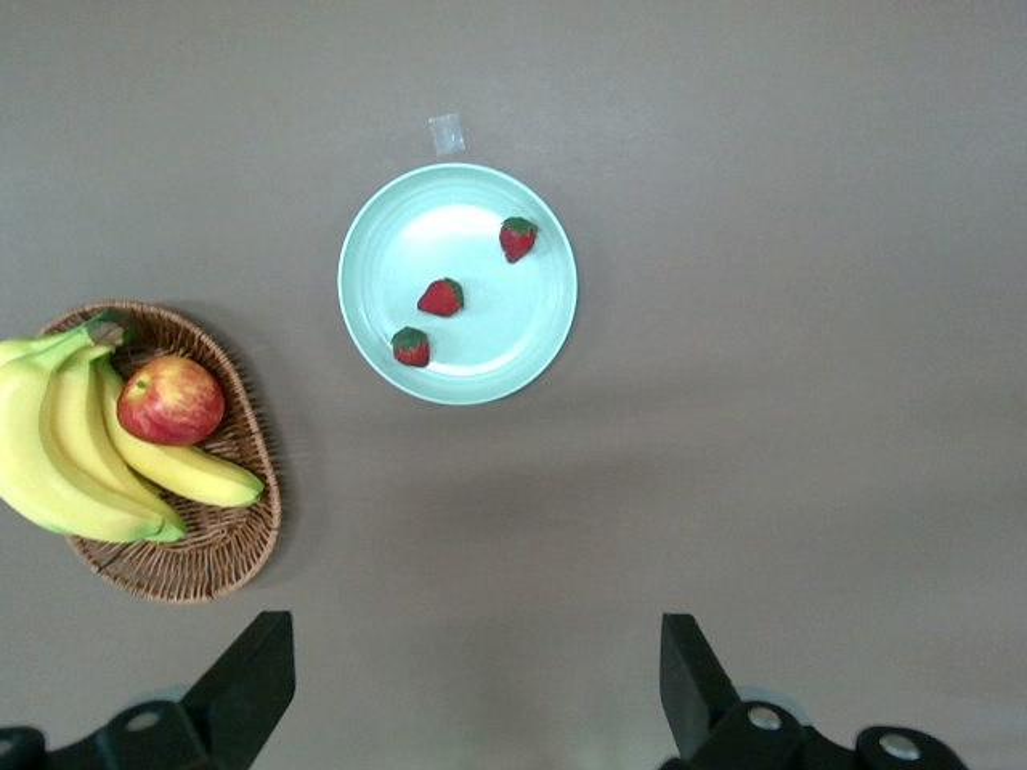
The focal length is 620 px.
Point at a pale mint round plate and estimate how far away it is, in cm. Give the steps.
Pixel: (426, 228)
Edges: (458, 164), (458, 403)
Size in the image = 403 - 164 = 239 px
Physical size ≈ 19.7 cm
Distance = focal length × physical size / size in the image = 620 × 19.7 / 239 = 51.1 cm
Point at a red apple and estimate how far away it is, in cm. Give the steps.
Pixel: (172, 400)
Edges: (138, 437), (206, 369)
Size in the image = √((206 - 138)² + (437 - 369)²) = 96 px
Physical size ≈ 7.4 cm
Distance = focal length × physical size / size in the image = 620 × 7.4 / 96 = 47.8 cm
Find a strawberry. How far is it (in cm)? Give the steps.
Pixel: (443, 295)
Edges: (422, 296), (462, 296)
Size in the image = 462 - 422 = 40 px
Physical size ≈ 3.3 cm
Distance = focal length × physical size / size in the image = 620 × 3.3 / 40 = 51.1 cm
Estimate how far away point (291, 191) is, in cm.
52.4
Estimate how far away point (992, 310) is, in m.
0.534
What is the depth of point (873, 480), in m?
0.566
